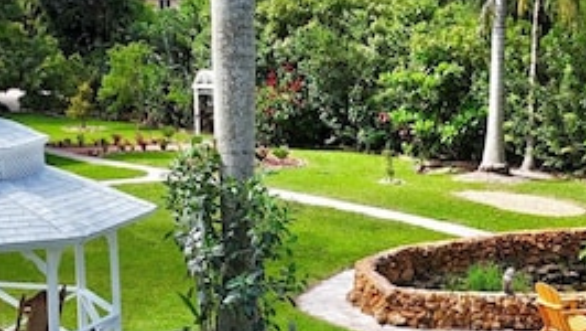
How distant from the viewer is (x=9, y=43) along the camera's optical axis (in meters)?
28.5

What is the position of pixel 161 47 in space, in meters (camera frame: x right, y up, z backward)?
(-4.85, 4.33, -36.05)

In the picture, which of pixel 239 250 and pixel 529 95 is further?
pixel 529 95

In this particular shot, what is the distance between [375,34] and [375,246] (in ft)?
44.3

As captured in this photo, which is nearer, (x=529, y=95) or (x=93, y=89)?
(x=529, y=95)

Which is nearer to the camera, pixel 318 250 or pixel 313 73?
pixel 318 250

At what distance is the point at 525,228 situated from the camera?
54.9 ft

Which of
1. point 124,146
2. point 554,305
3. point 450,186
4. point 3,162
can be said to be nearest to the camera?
point 3,162

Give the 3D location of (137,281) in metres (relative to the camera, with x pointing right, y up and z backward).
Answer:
(-2.22, -1.66, -13.57)

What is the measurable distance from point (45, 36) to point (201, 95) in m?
5.51

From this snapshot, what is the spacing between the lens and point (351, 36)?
94.7ft

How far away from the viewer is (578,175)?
22.7 meters

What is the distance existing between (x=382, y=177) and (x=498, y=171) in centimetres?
286

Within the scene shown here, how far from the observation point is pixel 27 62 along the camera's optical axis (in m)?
29.3

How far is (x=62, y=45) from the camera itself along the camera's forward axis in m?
38.7

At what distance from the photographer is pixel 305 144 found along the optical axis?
1195 inches

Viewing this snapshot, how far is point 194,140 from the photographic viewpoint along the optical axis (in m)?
9.25

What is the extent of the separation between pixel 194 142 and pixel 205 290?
4.82 feet

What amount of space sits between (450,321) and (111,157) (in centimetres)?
1606

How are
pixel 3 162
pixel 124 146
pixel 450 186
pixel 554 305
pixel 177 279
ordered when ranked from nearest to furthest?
pixel 3 162, pixel 554 305, pixel 177 279, pixel 450 186, pixel 124 146

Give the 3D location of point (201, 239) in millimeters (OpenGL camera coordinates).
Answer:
(-871, -710, -9083)

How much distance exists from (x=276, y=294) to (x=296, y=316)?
247cm

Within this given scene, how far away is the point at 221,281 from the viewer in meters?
9.12
